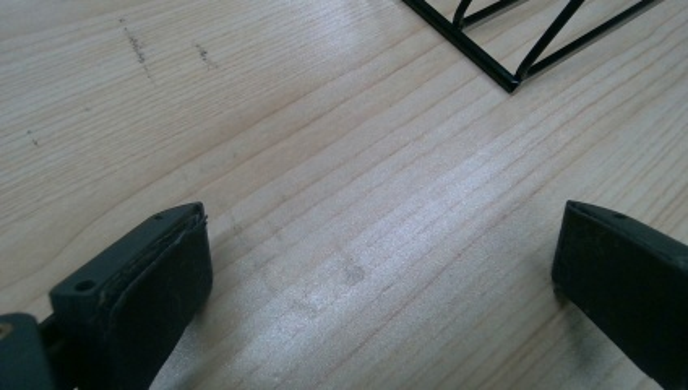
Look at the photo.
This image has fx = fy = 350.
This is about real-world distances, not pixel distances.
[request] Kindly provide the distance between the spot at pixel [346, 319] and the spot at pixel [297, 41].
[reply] Approximately 10.6cm
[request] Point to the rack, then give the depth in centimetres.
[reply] [510, 83], 13.0cm
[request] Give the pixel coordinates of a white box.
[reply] No white box in this image
